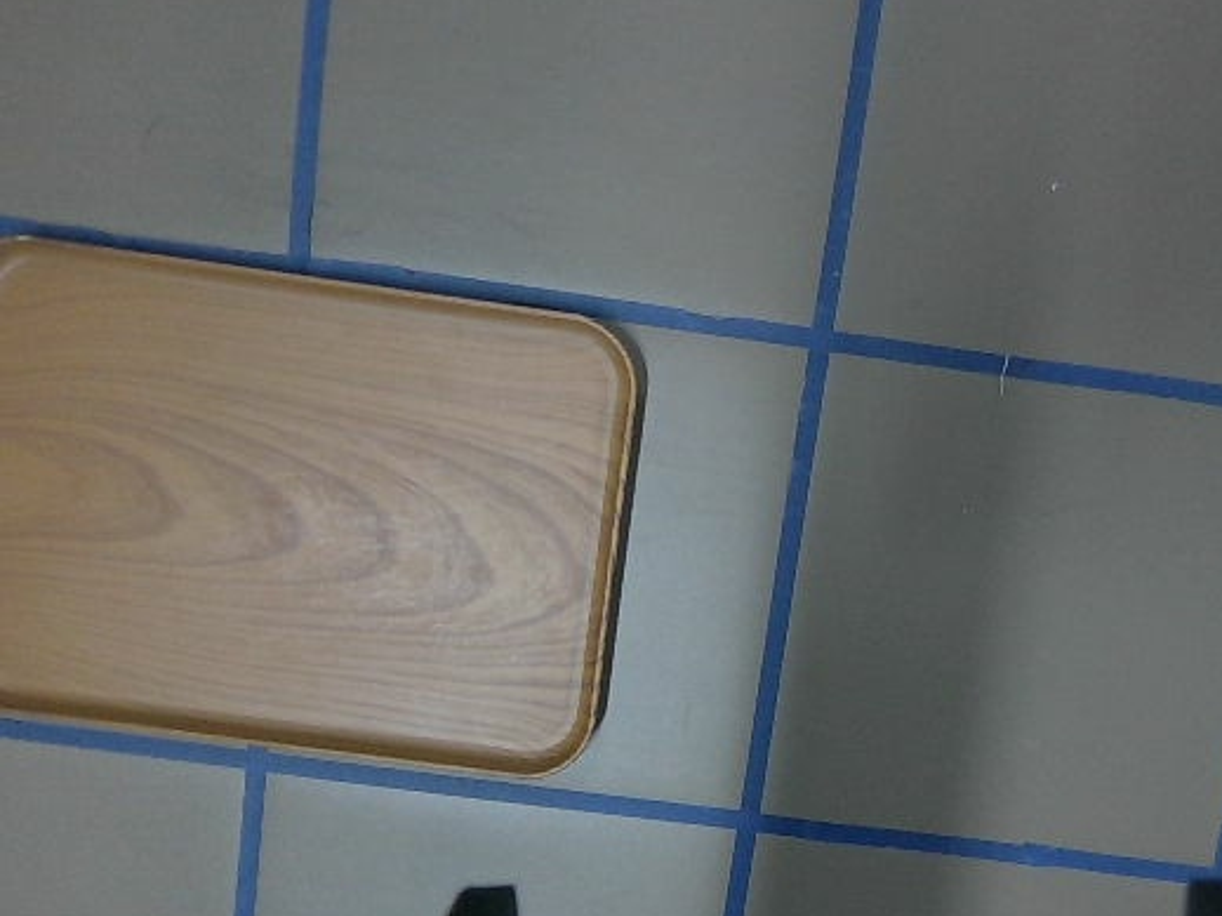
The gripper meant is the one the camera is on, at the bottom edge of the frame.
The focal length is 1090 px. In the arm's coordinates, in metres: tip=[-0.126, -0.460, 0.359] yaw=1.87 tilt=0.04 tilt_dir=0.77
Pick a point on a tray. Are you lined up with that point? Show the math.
Tray: at (311, 514)
Spot straight below the gripper: (772, 530)
Error right in the image ~ -0.216 m
Error up in the image ~ 0.011 m
Image right, in the arm's axes = (cos(yaw), sin(yaw)) = (cos(1.87), sin(1.87)) = (-0.295, 0.956)
Image up, in the arm's axes = (-sin(yaw), cos(yaw)) = (-0.956, -0.295)
Move = error right * image right + error up * image up = -0.216 * (-0.295, 0.956) + 0.011 * (-0.956, -0.295) = (0.053, -0.210) m
Target = tip + move = (-0.126, -0.460) + (0.053, -0.210) = (-0.073, -0.670) m
Distance to move = sqrt(0.053**2 + (-0.210)**2) = 0.217 m
Lined up (within 0.02 m)? 0.217 >= 0.02, so no
